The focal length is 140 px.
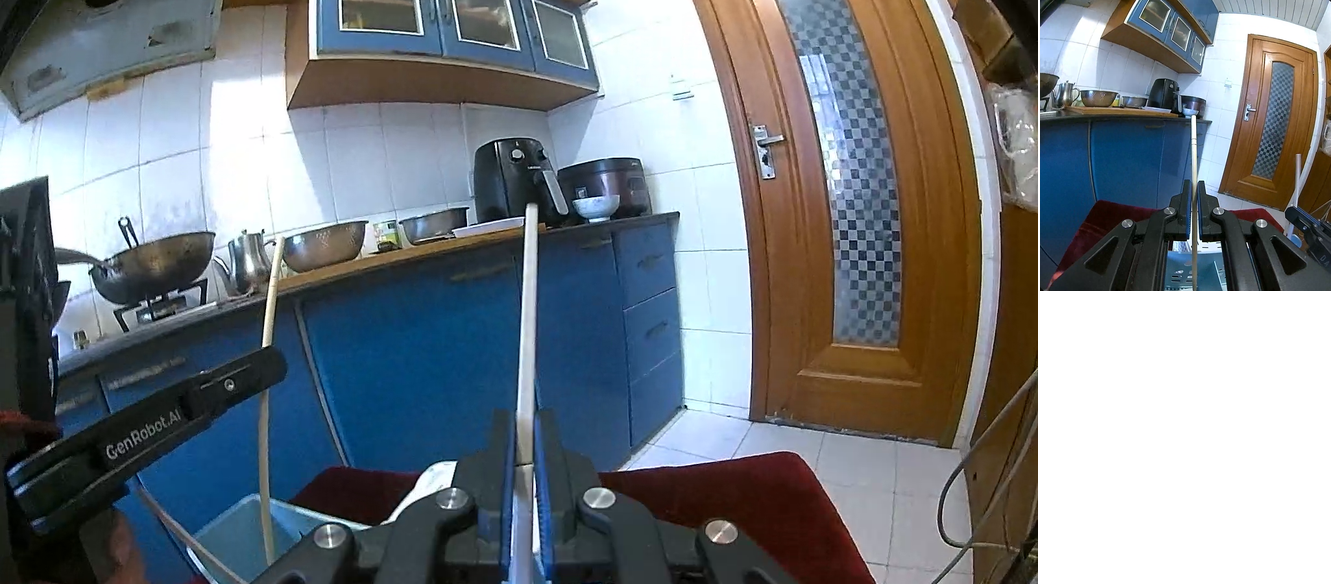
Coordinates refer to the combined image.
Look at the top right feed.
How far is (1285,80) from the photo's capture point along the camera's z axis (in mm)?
1021

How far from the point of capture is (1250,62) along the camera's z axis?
1.16 metres

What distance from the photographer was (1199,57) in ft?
4.24

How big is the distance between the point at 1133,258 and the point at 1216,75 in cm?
159.4

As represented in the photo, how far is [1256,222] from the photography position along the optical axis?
0.06m

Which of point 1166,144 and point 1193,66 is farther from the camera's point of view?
point 1193,66

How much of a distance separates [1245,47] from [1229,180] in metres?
1.54

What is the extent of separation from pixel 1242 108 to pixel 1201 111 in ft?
1.40

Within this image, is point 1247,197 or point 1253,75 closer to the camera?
point 1253,75

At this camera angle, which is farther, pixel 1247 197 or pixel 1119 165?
pixel 1247 197

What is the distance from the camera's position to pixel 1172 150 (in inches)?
37.54

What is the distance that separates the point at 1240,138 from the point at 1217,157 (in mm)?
325

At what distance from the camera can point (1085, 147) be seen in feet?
1.28

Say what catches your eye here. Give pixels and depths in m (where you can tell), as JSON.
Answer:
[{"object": "light blue utensil holder", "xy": [1208, 270]}, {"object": "wooden chopstick", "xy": [1194, 154], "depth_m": 0.135}, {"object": "air fryer", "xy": [1164, 94], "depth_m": 1.013}, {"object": "wooden door", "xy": [1274, 125], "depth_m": 1.148}]

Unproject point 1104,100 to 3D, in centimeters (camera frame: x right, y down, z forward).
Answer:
(-37.5, -20.7, 52.9)

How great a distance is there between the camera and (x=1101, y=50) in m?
0.67

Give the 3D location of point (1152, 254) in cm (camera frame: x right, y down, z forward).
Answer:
(-1.6, 4.9, 4.7)

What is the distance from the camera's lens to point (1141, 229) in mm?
68
